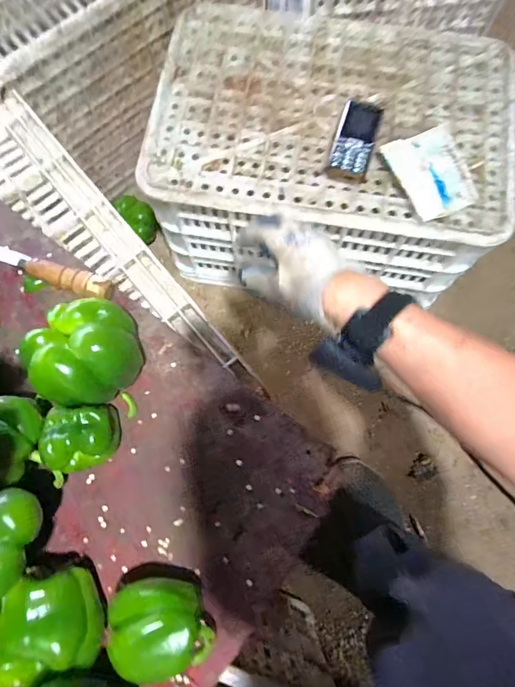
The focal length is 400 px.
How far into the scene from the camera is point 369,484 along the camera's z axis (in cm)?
65.5

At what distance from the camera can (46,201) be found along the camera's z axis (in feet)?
1.563

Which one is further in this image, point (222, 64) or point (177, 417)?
point (222, 64)

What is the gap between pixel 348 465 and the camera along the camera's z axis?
671 mm

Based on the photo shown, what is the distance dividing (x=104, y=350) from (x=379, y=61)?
579mm

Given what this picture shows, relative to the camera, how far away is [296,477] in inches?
15.01

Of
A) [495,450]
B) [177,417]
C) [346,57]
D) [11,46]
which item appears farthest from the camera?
[346,57]

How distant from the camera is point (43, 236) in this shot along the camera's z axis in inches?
17.57

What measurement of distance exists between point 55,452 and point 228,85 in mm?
550

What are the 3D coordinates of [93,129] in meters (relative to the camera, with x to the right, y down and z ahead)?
(-0.273, -0.356, 0.674)

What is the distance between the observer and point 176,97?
58.6cm

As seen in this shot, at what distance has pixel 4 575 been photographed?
29.0 cm

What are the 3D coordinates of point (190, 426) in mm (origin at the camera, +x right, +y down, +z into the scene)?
(-66, 81, 395)

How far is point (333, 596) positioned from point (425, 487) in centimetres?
24.3

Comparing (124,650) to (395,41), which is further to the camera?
(395,41)

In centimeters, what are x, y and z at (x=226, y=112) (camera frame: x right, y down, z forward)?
(-4.4, -33.1, 58.1)

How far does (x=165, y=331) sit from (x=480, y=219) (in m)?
0.436

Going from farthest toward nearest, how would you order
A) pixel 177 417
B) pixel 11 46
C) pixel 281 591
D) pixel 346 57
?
pixel 281 591, pixel 346 57, pixel 11 46, pixel 177 417

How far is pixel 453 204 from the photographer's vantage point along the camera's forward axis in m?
0.516

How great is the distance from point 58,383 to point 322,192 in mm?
405

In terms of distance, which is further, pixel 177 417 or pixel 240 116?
pixel 240 116

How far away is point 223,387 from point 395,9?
68.8 cm

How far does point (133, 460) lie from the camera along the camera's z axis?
38.6 cm
